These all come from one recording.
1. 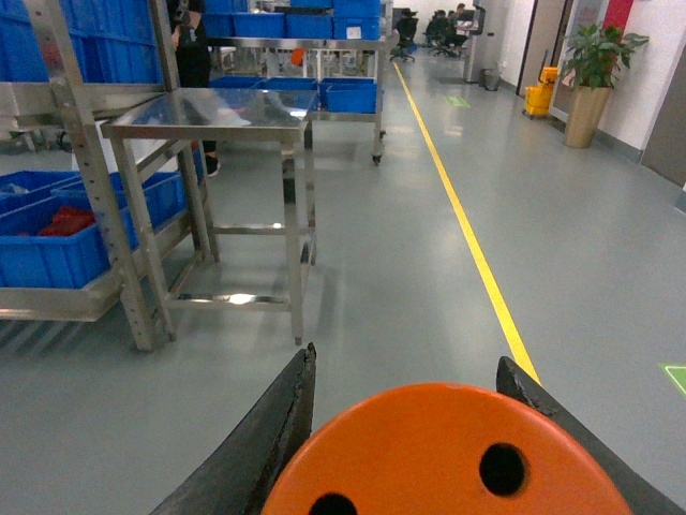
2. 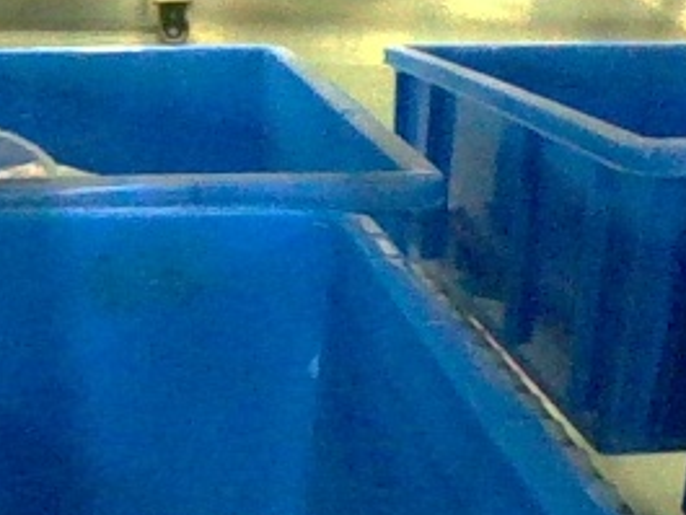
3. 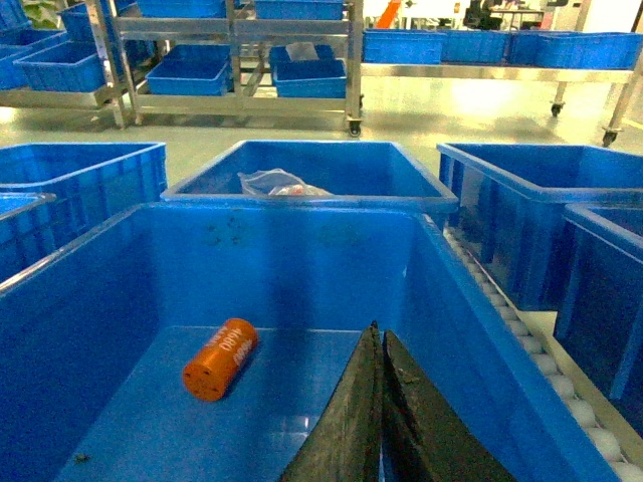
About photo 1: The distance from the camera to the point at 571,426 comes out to 7.3 centimeters.
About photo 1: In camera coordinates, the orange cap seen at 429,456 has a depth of 6.3 centimeters.
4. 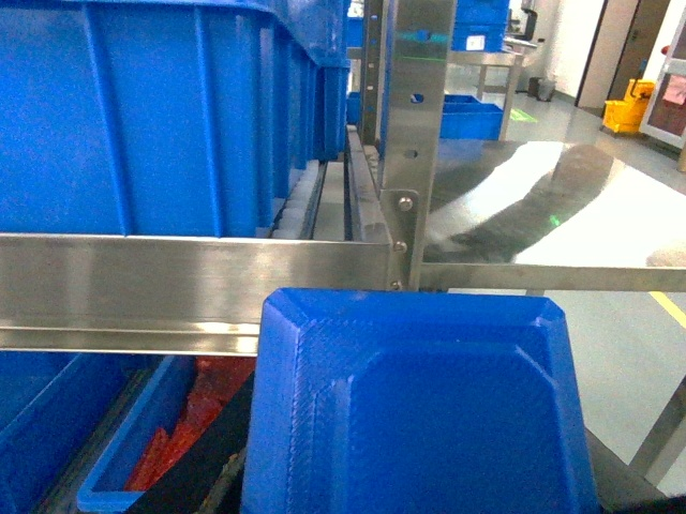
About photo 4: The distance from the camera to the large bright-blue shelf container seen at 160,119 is 27.7 centimeters.
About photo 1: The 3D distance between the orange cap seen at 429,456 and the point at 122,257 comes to 144.6 centimeters.
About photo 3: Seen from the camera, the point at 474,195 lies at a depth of 71.0 centimeters.
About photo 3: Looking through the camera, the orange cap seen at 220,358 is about 39.6 centimeters away.
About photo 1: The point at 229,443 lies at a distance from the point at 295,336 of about 153.8 centimeters.
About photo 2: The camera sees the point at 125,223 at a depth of 44.3 centimeters.
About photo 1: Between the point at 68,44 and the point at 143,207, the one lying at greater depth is the point at 143,207.
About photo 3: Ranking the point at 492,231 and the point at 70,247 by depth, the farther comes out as the point at 492,231.
